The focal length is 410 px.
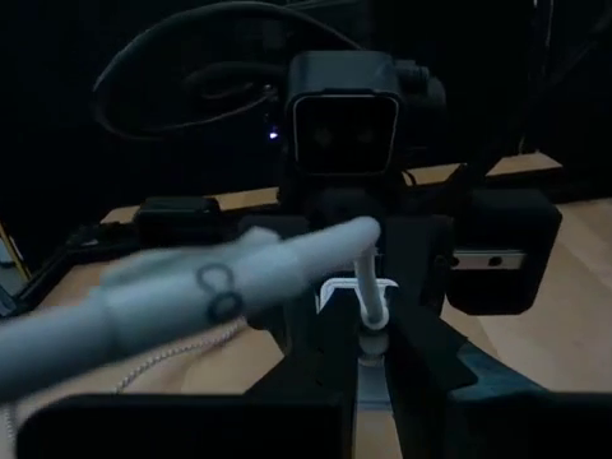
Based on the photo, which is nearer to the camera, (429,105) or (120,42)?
(429,105)

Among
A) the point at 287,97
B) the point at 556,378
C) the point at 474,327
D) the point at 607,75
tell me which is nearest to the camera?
the point at 287,97

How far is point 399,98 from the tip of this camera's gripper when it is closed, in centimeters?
9.0

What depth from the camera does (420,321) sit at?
8.1 centimetres

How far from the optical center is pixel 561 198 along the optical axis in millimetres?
530

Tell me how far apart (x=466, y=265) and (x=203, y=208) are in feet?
0.398

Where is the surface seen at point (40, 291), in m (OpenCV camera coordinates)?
(-0.314, 0.074, 0.501)

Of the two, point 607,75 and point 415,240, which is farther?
point 607,75

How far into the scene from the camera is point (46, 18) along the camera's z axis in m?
0.966

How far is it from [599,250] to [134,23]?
100.0cm

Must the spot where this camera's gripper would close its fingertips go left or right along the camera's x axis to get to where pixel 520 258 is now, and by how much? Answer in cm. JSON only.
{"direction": "right", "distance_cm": 8.1}

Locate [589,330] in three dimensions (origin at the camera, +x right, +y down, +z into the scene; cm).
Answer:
(24.2, 8.6, 33.6)

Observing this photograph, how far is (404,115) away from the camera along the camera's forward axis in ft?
0.545

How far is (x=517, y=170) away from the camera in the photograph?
599 mm

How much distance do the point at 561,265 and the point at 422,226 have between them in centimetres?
33.0

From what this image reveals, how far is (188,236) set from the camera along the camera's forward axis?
0.594 ft

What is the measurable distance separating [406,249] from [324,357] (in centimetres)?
11.1

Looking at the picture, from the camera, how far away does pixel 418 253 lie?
6.55 inches

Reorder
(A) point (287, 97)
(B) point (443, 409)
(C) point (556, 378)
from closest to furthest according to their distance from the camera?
(B) point (443, 409), (A) point (287, 97), (C) point (556, 378)

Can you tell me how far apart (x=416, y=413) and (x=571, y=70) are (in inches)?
21.14

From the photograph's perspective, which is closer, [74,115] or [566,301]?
[566,301]

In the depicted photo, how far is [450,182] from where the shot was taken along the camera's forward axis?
0.555 m

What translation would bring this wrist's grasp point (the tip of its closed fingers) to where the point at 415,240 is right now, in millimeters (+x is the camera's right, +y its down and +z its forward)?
(30, -16, 62)

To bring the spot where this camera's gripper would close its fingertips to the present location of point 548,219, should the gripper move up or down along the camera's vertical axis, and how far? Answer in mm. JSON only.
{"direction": "up", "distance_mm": 24}

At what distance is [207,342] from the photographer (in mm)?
389

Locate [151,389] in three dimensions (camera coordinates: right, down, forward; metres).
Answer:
(-0.130, 0.135, 0.351)

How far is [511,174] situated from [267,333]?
0.428 meters
